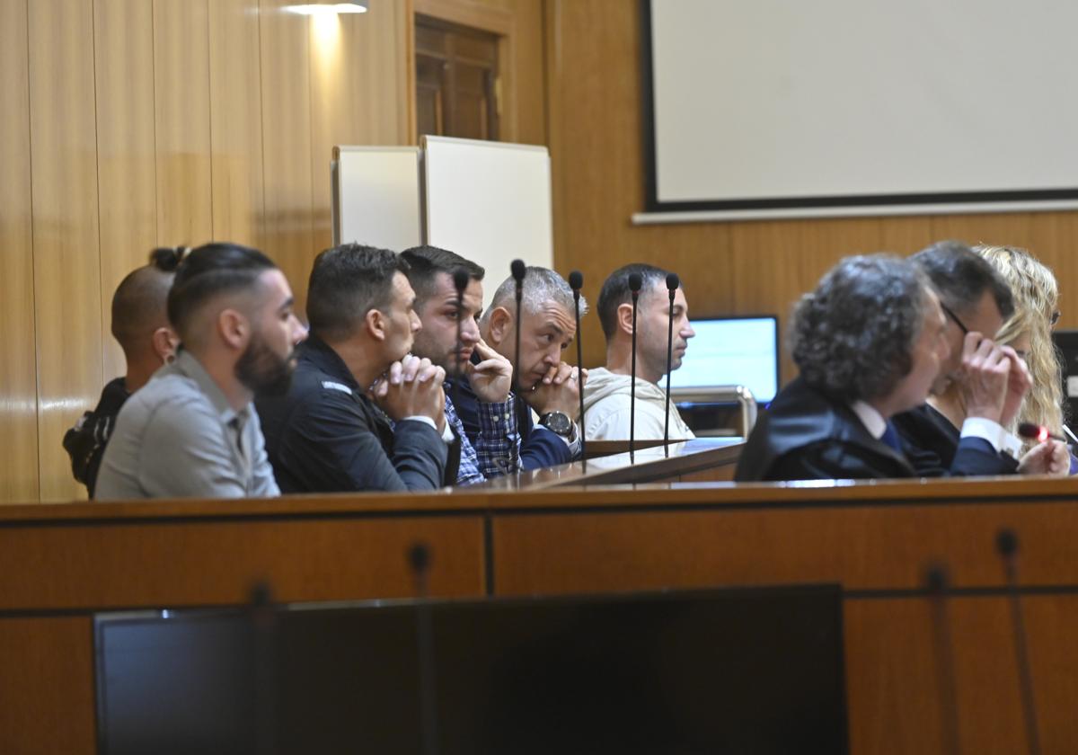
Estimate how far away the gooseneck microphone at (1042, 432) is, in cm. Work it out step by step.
Edge pixels: (1017, 430), (1065, 438)
Real span across the line of sight: about 9.5 cm
Span in the image = sqrt((1065 - 1017)^2 + (438 - 430)^2) = 49 px
Focal length: about 2930 px
Depth = focal length * real span / span in the image = 2930 * 9.5 / 49 = 568.1 cm
